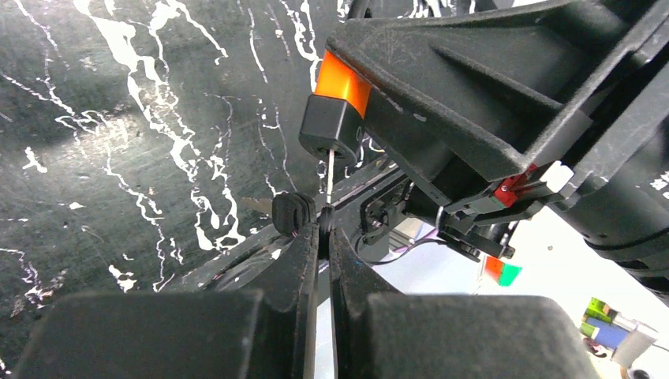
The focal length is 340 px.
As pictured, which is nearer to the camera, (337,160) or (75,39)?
(337,160)

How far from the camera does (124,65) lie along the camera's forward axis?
204mm

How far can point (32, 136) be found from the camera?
0.614 feet

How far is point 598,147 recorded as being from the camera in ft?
0.346

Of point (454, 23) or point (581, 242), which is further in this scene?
point (581, 242)

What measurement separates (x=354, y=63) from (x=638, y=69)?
9.6 cm

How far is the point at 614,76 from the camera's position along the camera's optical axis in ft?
0.363

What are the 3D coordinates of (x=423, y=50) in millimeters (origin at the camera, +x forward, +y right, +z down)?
(121, 34, -51)

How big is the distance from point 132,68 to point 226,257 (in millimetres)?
171

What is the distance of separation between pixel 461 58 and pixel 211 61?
0.182m

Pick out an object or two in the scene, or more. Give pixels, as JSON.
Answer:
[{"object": "key", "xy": [330, 181]}]

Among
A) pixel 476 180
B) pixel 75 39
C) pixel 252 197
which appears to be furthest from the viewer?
pixel 252 197

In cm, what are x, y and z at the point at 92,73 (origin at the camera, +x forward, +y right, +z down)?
(19.5, -13.7, -6.9)

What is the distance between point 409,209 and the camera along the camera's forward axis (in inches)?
18.49

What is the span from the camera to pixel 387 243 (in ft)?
1.632

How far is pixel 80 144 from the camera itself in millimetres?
204

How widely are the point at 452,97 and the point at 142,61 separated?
19.0 centimetres

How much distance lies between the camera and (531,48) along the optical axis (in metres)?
0.119
